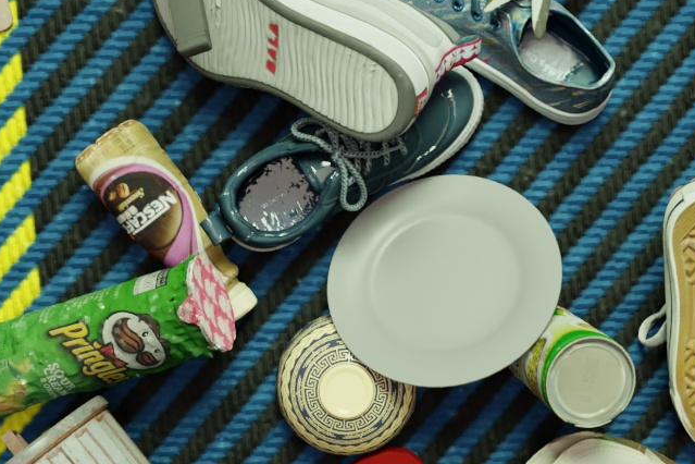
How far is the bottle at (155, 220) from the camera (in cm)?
75.5
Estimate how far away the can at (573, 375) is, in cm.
74.4
